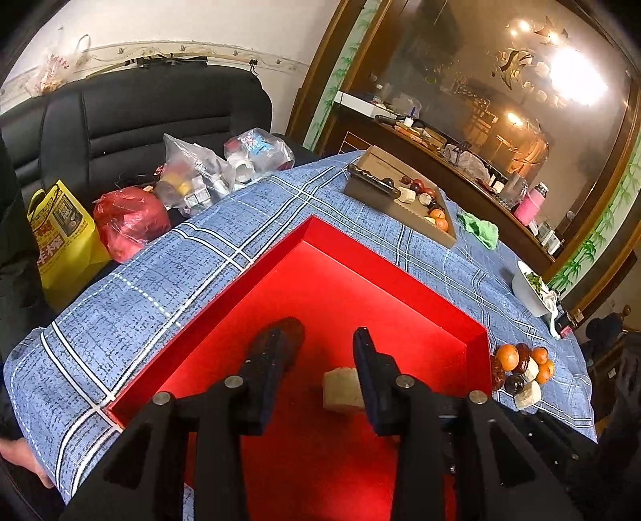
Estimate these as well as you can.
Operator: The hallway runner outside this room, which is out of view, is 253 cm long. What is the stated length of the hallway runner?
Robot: 253 cm
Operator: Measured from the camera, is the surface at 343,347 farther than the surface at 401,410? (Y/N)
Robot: Y
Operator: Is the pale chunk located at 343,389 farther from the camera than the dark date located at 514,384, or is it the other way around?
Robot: dark date
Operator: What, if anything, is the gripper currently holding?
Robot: Nothing
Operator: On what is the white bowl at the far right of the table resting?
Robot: The patterned tablecloth
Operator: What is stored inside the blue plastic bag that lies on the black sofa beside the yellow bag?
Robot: The plastic bag beside the yellow bag is red, not blue, and its contents are not clear.
